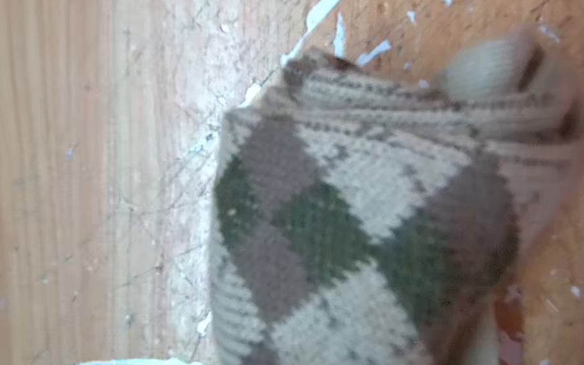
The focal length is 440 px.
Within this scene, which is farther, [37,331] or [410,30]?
[37,331]

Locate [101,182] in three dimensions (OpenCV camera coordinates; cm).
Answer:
(-5.6, -0.1, 13.3)

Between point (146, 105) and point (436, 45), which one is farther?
point (146, 105)

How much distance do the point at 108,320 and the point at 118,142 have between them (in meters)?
0.051

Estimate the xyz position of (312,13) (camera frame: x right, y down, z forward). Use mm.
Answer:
(5, -42, 111)

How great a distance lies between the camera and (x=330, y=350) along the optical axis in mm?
68

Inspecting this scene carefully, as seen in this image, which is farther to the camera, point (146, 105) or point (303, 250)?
point (146, 105)

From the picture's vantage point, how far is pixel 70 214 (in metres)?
0.137

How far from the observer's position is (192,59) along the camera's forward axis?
12.1 cm

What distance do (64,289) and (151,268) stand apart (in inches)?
1.19

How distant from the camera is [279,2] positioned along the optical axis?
0.113 m

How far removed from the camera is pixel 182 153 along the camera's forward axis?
126 mm

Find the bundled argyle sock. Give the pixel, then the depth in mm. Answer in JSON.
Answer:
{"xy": [355, 250], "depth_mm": 66}

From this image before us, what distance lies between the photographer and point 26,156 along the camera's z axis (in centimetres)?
13.7

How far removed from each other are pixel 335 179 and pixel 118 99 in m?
0.086

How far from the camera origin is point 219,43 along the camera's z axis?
0.118 m

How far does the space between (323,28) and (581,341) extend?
0.098 meters

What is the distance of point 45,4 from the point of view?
0.129 m
